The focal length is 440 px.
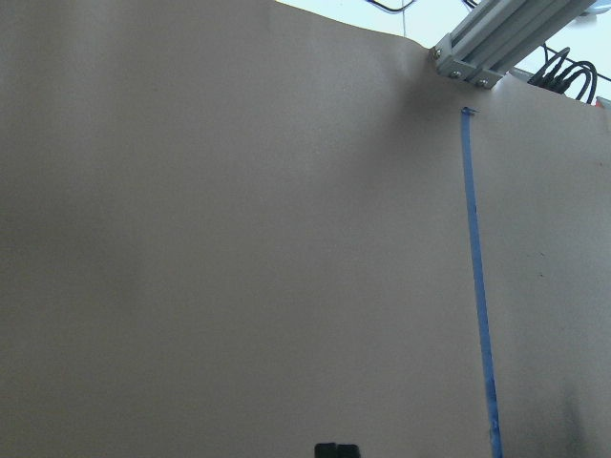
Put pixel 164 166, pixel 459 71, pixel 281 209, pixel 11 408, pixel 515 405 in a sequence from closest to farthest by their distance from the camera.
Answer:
pixel 11 408
pixel 164 166
pixel 281 209
pixel 515 405
pixel 459 71

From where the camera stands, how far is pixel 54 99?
293 mm

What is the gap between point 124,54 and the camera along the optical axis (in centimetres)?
32.0

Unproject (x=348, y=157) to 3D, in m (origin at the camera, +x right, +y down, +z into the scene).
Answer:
(0.035, -0.061, 0.365)

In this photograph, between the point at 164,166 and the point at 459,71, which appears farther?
the point at 459,71

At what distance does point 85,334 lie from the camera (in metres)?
0.261

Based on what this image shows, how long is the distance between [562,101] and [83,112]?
0.479 m

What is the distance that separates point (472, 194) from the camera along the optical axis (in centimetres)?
40.3

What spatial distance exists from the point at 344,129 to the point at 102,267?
0.214 metres

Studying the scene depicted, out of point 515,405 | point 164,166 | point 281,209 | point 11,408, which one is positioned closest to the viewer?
point 11,408

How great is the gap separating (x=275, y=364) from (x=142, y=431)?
8.8 cm

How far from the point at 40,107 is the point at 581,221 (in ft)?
1.584

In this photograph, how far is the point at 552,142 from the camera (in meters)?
0.465

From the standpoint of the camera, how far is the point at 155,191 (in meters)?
0.300

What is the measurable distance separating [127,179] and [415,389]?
25.1 cm

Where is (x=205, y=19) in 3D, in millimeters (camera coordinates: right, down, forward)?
(-80, -169, 354)

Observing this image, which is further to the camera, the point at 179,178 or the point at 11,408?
the point at 179,178

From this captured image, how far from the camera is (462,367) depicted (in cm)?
34.4

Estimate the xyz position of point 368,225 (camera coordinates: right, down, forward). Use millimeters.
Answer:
(50, -5, 353)

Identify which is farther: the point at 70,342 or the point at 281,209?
the point at 281,209

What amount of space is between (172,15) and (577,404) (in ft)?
1.505

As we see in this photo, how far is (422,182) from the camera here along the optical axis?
38.6 cm

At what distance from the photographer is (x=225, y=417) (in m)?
0.276
